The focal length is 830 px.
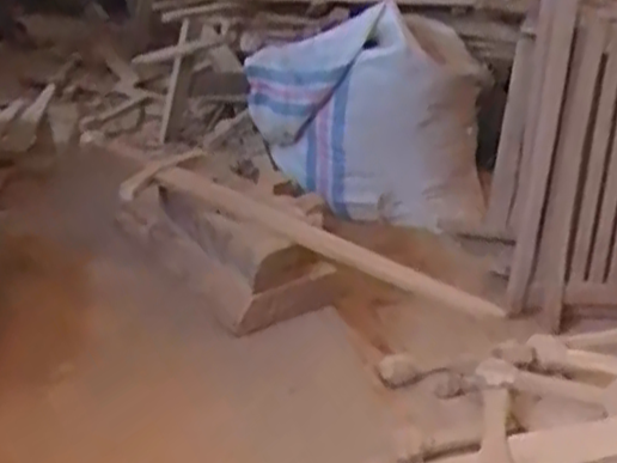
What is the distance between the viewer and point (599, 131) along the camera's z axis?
1.573 m

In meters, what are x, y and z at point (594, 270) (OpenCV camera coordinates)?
(0.564, 0.078, 1.657)

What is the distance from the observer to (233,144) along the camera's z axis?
2144 millimetres

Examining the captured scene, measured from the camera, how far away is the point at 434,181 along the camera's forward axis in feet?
6.448

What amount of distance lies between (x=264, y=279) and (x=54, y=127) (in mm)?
1068

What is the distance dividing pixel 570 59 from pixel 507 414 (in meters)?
0.691

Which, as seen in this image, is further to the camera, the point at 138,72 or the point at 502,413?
the point at 138,72

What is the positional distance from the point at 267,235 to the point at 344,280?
0.202 metres

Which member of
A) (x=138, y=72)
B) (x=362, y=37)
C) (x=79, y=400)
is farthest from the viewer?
(x=138, y=72)

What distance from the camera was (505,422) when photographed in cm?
117.0

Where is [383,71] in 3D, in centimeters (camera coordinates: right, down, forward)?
(15.8, -33.9, 176.3)

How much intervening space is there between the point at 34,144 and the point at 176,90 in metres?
0.451

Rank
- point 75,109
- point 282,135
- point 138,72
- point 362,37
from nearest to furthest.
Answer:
point 362,37 → point 282,135 → point 138,72 → point 75,109

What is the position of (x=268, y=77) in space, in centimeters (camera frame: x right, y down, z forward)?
(-8.5, -32.8, 176.1)

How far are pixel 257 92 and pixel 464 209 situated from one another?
587 millimetres

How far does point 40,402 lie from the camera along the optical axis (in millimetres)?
1291

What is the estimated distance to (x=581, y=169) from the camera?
5.227 feet

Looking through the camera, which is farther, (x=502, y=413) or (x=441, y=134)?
(x=441, y=134)

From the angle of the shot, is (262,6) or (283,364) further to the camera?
(262,6)

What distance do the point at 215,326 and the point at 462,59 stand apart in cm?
81.9

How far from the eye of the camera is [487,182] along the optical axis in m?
2.013

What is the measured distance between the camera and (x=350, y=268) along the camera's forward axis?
1535 mm

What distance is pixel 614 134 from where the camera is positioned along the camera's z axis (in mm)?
1578
